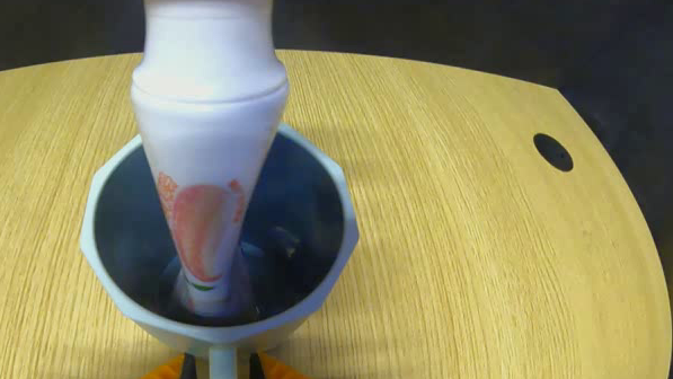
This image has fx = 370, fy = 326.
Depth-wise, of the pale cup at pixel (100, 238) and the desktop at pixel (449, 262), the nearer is the pale cup.
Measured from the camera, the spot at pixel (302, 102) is 320 mm away.
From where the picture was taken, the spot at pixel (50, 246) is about 174 mm away.
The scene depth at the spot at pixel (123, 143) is 245 mm.
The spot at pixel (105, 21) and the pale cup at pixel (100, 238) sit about 296 mm from each other.
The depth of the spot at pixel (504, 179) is 318 mm.
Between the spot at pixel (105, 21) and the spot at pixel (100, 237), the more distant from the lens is the spot at pixel (105, 21).
